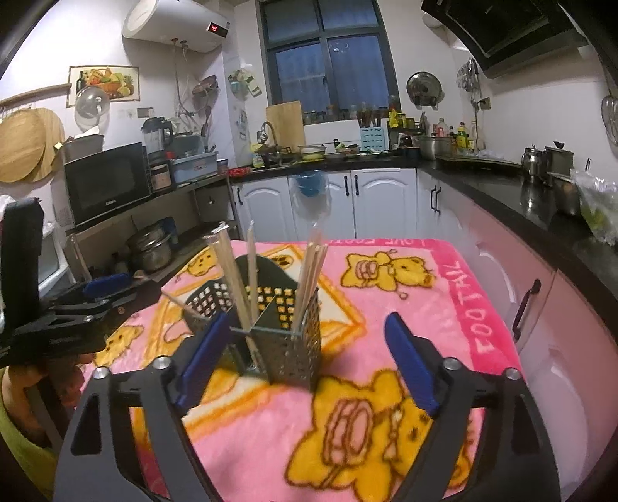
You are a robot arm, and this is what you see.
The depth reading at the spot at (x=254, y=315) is 30 cm.
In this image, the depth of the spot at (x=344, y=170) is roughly 138 cm.
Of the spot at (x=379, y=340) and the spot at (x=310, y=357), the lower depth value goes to the spot at (x=310, y=357).
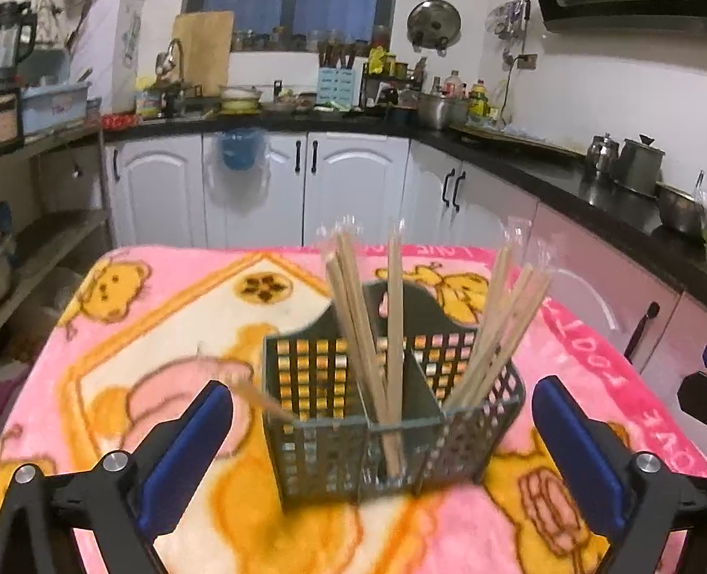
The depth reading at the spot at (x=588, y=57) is 100 cm.
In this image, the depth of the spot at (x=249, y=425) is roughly 33 cm.
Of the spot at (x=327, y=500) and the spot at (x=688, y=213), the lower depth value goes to the spot at (x=327, y=500).
